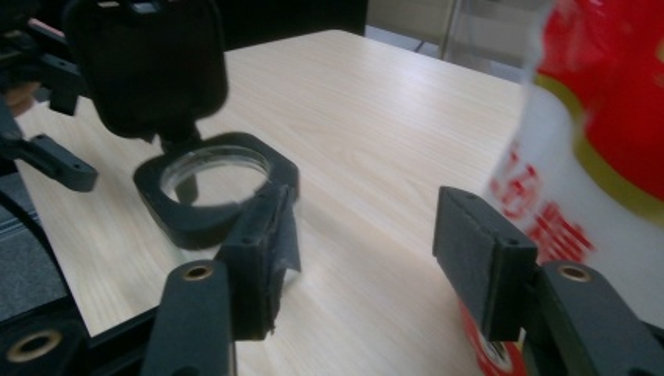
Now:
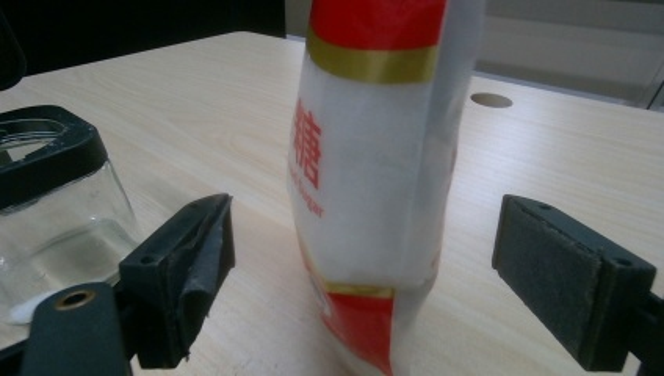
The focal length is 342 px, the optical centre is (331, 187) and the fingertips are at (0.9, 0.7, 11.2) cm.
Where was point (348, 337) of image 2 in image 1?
out of view
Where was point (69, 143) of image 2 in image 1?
[283, 181]
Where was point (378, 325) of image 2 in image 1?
out of view
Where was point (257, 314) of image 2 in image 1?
[412, 345]
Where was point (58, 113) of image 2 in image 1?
[255, 143]
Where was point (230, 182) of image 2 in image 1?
[360, 203]
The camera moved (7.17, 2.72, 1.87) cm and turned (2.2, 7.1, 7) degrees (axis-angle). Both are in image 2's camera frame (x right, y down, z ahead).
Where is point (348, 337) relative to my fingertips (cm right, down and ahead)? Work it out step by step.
Match in image 1: out of view, so can't triangulate
Estimated depth ~ 13.8 cm
Right of the camera = (x - centre x) * depth / focal length = (348 - 331) * 13.8 / 342 = 0.7 cm
Down from the camera = (y - centre y) * depth / focal length = (337 - 187) * 13.8 / 342 = 6.1 cm
From the fingertips = (right, down, depth) - fingertips = (0.7, 6.1, 13.8) - (0.9, 0.7, 11.2) = (-0.2, 5.4, 2.6) cm
Between the fingers? no
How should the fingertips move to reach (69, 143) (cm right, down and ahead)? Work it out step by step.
Match in image 1: (283, 181)
Lens distortion: small
Without the rotation = (283, 181) rotated by (-2.2, -7.1, -7) degrees = (239, 203)
Disparity in x = 239 - 69 = 170 px
Pixels from centre = 239 - 331 = -92 px
Depth = (focal length * move right - pixels from centre * move ahead) / disparity = (342 * 7.17 - (-92) * 1.87) / 170 = (2452.14 - (-172.04)) / 170 = 2624.18 / 170 = 15.4 cm
Right of the camera = (x - centre x) * depth / focal length = (69 - 331) * 15.4 / 342 = -11.8 cm
Down from the camera = (y - centre y) * depth / focal length = (143 - 187) * 15.4 / 342 = -2.0 cm
From the fingertips = (right, down, depth) - fingertips = (-11.8, -2.0, 15.4) - (0.9, 0.7, 11.2) = (-12.7, -2.7, 4.2) cm
Between the fingers? no
